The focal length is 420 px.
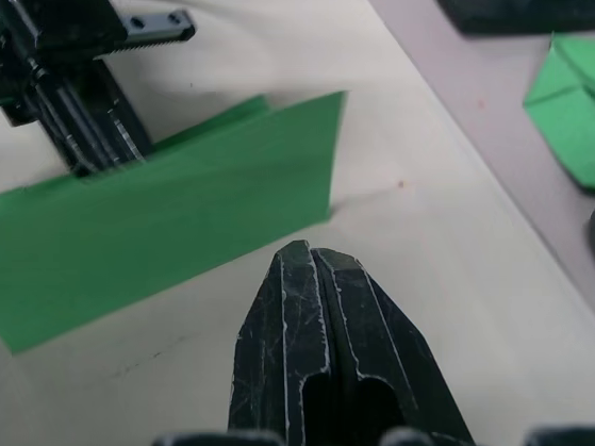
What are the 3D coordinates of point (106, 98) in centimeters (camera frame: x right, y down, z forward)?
(-7.4, -4.8, 15.6)

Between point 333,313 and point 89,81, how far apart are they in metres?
0.137

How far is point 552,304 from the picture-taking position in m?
0.211

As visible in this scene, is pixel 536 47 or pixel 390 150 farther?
pixel 536 47

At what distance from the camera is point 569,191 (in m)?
0.248

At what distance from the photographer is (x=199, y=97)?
228 mm

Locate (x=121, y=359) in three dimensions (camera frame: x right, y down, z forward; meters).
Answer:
(-0.070, 0.054, 0.164)

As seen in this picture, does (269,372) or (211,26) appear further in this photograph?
(211,26)

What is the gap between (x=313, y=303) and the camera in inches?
2.76

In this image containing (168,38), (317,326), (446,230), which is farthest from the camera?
(446,230)

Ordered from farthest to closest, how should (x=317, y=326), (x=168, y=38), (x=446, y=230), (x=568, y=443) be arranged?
1. (x=446, y=230)
2. (x=168, y=38)
3. (x=317, y=326)
4. (x=568, y=443)

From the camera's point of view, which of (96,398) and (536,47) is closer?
(96,398)

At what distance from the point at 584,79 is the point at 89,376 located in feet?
1.136

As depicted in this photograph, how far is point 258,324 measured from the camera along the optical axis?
6.9 cm

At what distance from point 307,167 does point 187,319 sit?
0.081 meters

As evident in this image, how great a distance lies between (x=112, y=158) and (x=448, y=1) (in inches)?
10.82

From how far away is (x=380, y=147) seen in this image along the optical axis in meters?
0.238

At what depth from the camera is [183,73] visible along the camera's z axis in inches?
9.25

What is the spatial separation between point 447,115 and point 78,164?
0.705 ft

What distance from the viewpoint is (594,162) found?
25.0 cm

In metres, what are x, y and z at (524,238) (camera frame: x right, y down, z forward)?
(0.122, 0.009, 0.228)

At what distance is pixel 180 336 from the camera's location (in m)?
0.171

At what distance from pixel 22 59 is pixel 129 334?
110 mm
